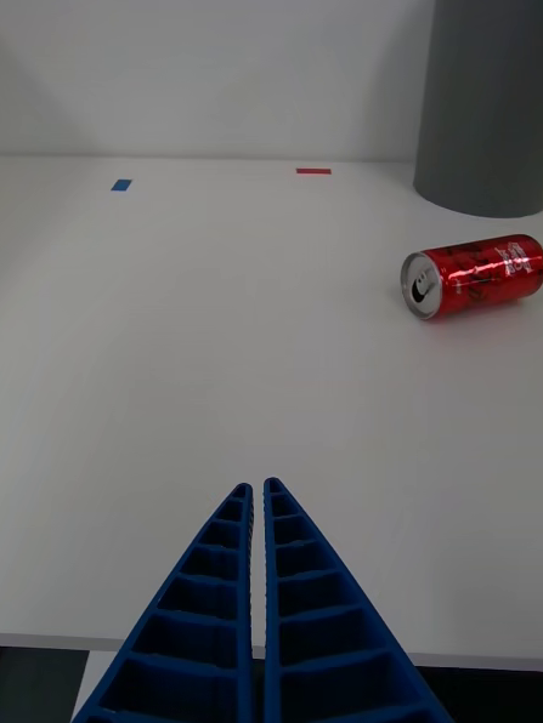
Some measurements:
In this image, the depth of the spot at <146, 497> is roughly 258 mm.
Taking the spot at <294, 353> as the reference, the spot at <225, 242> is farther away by 129 mm.
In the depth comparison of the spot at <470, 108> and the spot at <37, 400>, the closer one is the spot at <37, 400>.
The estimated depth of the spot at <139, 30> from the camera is 561 mm.
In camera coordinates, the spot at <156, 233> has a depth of 490 mm.
